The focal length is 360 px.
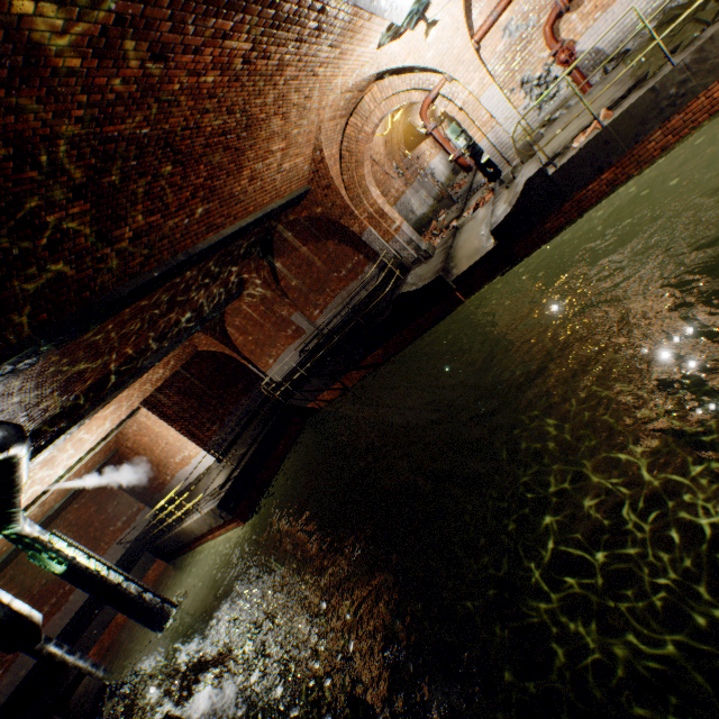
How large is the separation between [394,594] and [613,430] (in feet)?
24.8

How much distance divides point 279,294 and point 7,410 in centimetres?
978

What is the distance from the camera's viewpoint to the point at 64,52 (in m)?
2.72

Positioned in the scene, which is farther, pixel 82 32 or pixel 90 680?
pixel 90 680

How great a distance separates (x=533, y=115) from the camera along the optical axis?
30.3 ft

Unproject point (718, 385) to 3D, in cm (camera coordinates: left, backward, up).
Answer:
(-728, -729, -54)

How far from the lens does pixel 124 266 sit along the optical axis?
5.45 metres

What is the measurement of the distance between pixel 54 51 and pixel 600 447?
1081cm

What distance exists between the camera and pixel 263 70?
5090 mm

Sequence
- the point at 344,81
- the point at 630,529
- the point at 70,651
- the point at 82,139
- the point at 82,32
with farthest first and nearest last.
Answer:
the point at 70,651 → the point at 344,81 → the point at 630,529 → the point at 82,139 → the point at 82,32

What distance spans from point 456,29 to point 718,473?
10727 mm

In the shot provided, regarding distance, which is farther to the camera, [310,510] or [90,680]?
[310,510]

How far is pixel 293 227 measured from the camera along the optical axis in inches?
519

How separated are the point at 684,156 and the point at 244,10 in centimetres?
842

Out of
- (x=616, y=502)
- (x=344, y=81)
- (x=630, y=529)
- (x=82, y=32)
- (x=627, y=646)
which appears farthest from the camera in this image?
(x=344, y=81)

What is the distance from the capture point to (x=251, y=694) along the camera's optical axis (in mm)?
11984

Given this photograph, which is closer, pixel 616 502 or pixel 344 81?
pixel 616 502

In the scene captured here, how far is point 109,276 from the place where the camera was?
528 cm

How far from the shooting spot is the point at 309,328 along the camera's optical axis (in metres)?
15.6

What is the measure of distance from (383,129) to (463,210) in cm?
462

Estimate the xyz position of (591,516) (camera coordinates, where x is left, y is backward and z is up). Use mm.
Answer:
(-5014, -7770, -3387)

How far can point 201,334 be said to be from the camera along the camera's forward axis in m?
15.7

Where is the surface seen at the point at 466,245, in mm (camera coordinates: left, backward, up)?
(-3176, -10641, 3375)
